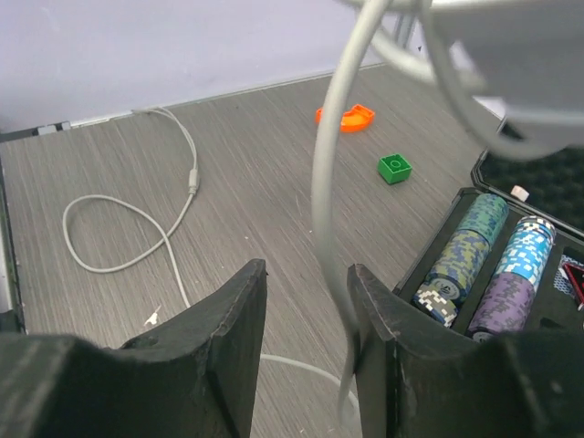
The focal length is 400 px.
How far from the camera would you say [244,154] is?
21.05 inches

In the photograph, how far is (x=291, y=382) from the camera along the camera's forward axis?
13.34 inches

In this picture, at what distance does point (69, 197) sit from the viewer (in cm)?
46.1

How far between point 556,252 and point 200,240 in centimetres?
37.3

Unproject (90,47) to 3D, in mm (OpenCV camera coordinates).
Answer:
(-281, -240, 567)

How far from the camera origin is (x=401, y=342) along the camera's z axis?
7.2cm

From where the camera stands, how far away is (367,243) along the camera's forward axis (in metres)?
0.447

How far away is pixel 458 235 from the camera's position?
0.380 m

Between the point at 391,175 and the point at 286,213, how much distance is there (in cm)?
14.6

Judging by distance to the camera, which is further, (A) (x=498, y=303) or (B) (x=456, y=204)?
(B) (x=456, y=204)

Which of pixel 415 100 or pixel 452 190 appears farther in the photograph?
pixel 415 100

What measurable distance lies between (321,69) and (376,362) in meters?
0.778

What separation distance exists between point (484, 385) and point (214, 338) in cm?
5.3

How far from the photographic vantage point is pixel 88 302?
0.376 metres

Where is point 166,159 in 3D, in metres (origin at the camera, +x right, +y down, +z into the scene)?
(-0.160, -0.077, 0.515)

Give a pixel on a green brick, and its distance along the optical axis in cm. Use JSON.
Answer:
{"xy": [395, 168], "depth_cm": 50.8}

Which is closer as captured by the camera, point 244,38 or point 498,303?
point 498,303

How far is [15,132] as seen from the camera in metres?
0.555
